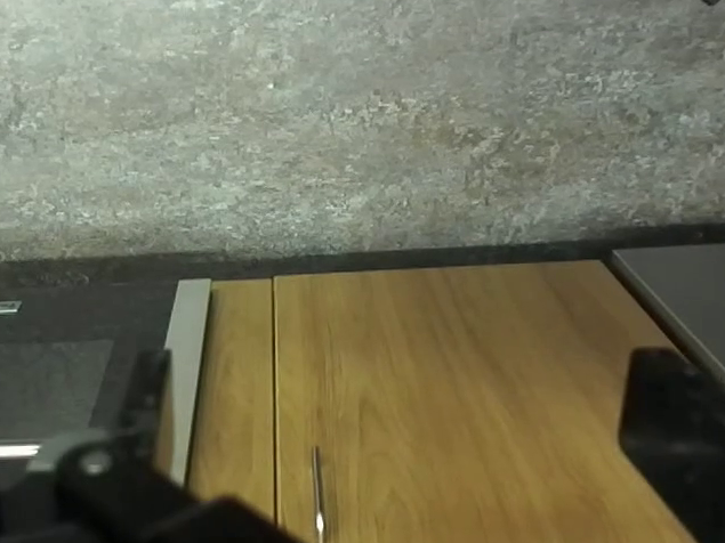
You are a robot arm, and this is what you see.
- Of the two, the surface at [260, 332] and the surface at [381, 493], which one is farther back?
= surface at [260, 332]
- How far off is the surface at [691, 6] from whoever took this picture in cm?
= 121.4
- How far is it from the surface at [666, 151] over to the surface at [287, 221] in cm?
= 56.2
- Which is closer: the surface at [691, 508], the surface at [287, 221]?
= surface at [691, 508]
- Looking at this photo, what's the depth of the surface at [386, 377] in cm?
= 96.5
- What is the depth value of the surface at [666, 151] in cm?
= 130.6
